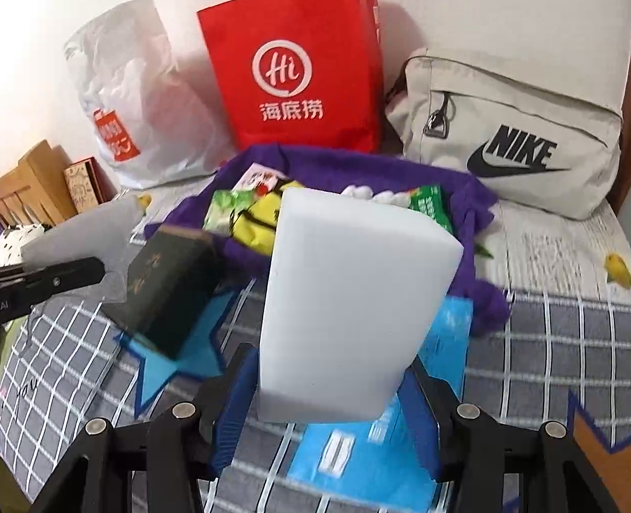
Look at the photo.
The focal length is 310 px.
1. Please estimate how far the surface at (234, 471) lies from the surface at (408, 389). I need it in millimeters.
185
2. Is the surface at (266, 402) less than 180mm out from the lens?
yes
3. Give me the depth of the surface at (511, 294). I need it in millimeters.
253
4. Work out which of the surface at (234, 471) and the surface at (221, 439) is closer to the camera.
surface at (221, 439)
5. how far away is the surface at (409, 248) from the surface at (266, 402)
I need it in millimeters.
69
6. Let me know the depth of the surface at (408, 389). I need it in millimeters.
93
